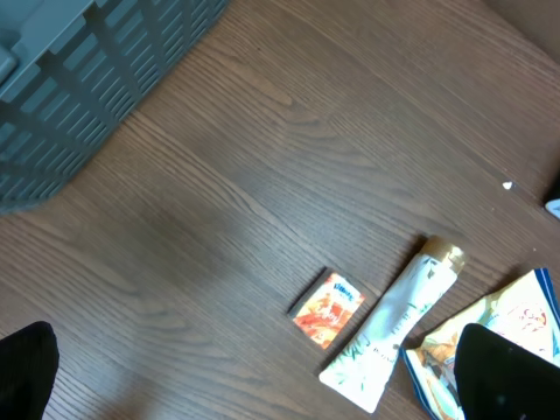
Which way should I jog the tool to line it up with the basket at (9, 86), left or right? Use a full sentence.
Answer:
Measured against the claw, the basket at (9, 86) lies left.
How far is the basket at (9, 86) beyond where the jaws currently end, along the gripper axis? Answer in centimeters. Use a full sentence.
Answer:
The along-axis distance from the fingertips to the basket at (9, 86) works out to 13.0 centimeters.
